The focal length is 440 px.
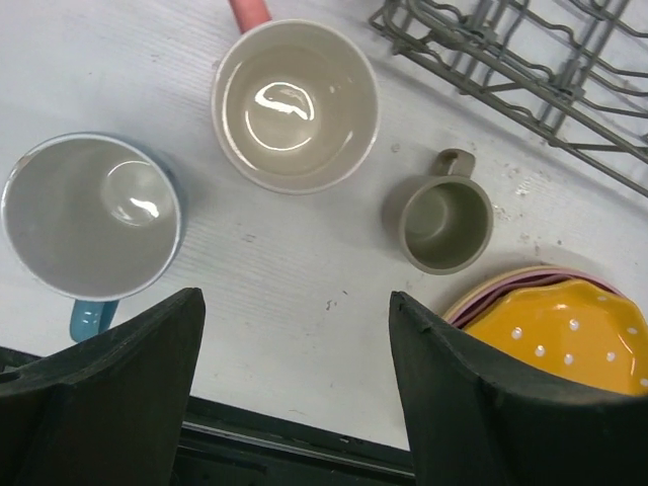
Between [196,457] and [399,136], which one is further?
[196,457]

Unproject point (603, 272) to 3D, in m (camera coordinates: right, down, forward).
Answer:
(0.244, 0.026, 0.386)

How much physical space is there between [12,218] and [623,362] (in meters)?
0.429

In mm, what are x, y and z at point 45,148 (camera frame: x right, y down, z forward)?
(-127, -43, 194)

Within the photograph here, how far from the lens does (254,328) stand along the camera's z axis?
0.342 metres

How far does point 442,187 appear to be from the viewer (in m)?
0.319

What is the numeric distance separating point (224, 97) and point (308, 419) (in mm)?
276

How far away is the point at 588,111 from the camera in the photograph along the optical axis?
13.61 inches

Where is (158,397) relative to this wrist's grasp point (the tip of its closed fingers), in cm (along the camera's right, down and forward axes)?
(-3.1, 1.9, -4.4)

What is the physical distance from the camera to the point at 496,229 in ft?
1.173

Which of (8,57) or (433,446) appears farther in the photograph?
(8,57)

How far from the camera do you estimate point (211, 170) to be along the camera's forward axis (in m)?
0.307

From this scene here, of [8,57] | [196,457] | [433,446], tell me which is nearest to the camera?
[433,446]

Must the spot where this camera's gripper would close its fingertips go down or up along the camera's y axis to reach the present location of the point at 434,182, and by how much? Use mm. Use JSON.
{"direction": "up", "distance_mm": 57}

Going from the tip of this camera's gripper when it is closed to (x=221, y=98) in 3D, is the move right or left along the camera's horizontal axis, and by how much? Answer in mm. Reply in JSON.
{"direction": "left", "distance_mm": 38}

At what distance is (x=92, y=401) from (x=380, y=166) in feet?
0.919

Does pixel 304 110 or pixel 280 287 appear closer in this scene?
pixel 304 110

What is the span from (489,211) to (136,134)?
24.3 cm

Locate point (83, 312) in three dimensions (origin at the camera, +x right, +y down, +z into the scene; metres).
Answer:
(-0.129, 0.037, 0.230)

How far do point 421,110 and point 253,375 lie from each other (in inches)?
9.53

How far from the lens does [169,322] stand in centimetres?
11.2

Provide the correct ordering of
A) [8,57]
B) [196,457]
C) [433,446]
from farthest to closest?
[196,457]
[8,57]
[433,446]

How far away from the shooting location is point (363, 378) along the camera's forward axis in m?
0.370

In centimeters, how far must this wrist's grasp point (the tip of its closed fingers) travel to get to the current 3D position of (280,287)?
19.0

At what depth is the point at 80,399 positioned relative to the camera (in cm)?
6.9

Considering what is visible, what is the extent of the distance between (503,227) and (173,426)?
1.023ft

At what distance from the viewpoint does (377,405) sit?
37.8 centimetres
